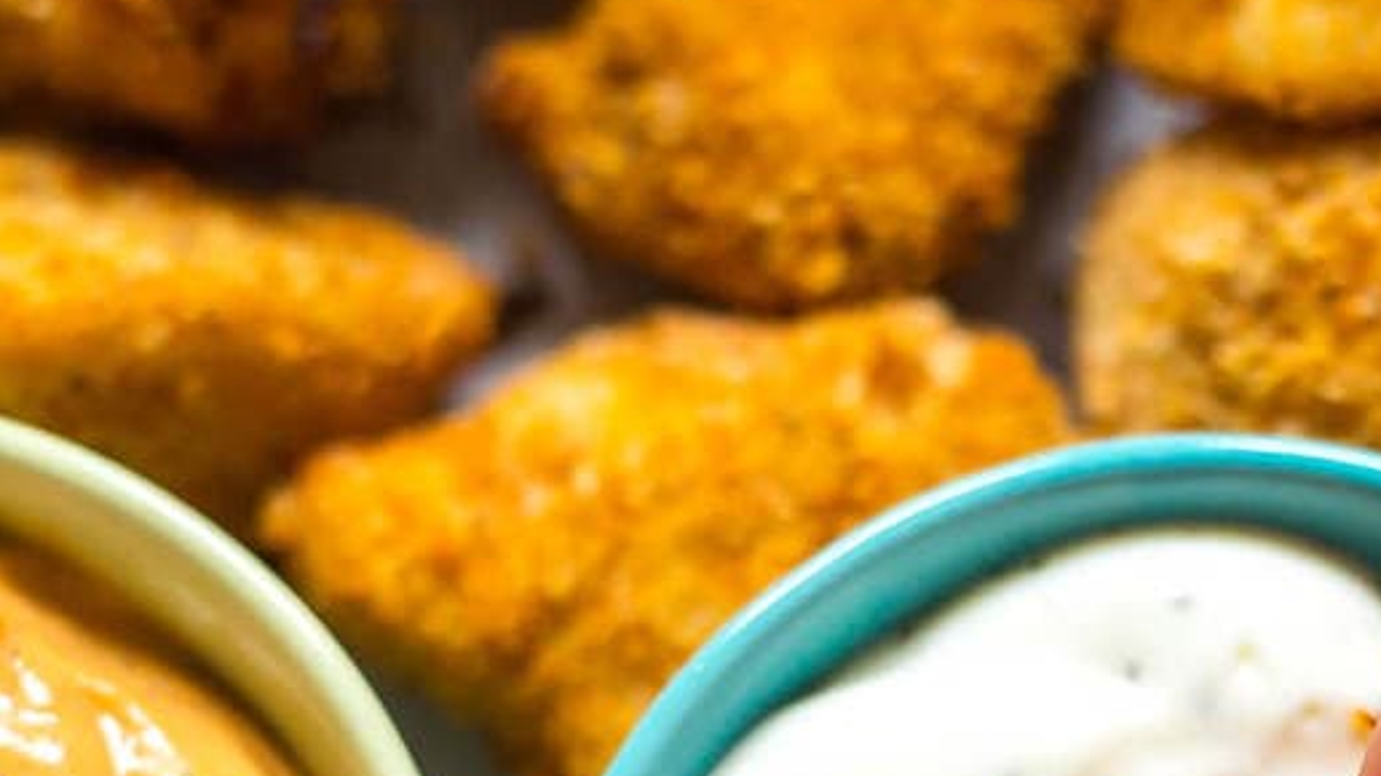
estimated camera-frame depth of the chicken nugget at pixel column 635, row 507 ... 12.8 inches.
